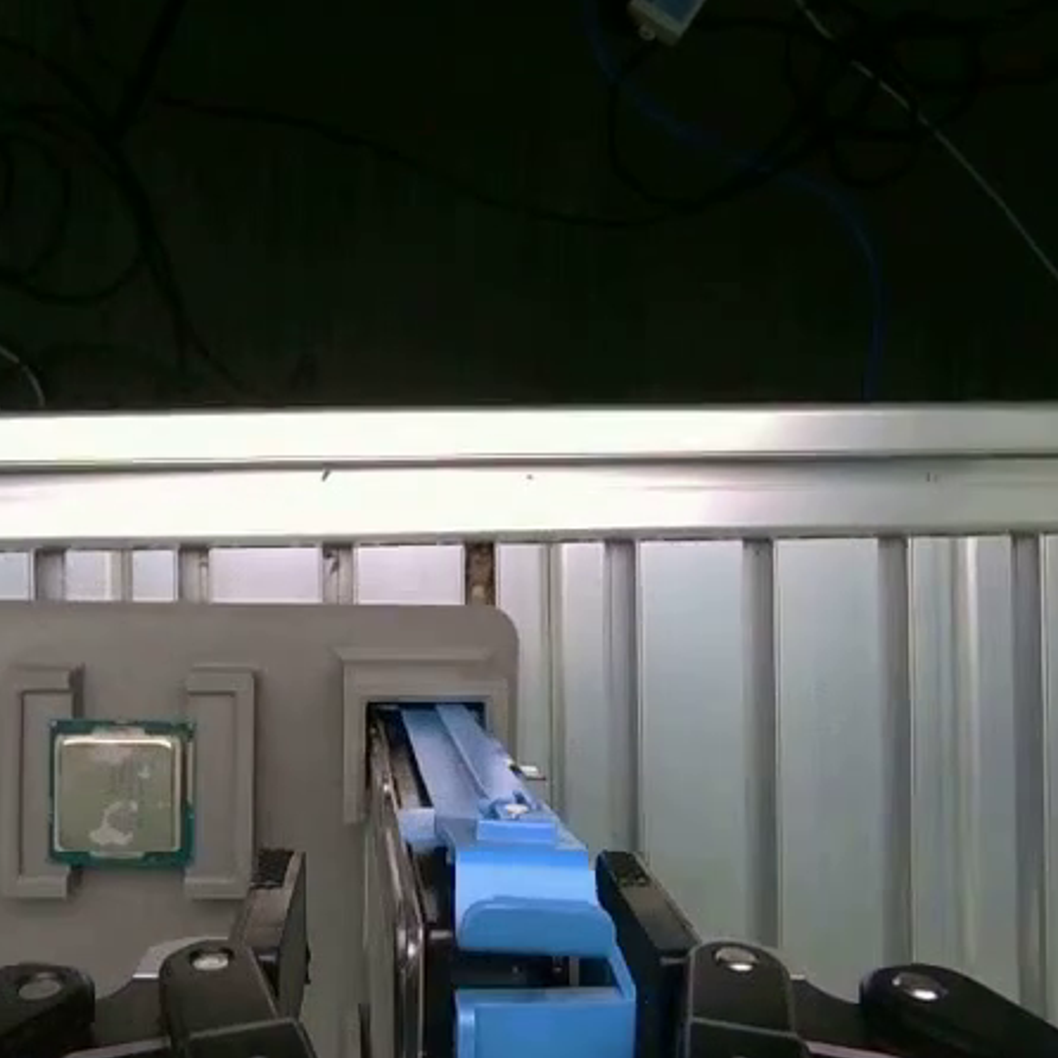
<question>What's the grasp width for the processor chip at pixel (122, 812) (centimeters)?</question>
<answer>3.5 centimeters</answer>
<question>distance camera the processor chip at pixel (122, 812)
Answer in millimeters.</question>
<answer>It's roughly 240 millimeters from the lens.</answer>
